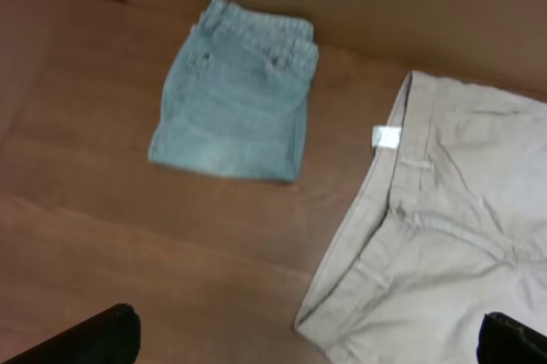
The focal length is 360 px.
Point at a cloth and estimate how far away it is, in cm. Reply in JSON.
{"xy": [230, 131], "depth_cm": 53.4}
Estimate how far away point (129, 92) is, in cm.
57.6
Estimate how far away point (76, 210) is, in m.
0.525
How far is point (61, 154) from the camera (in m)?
0.548
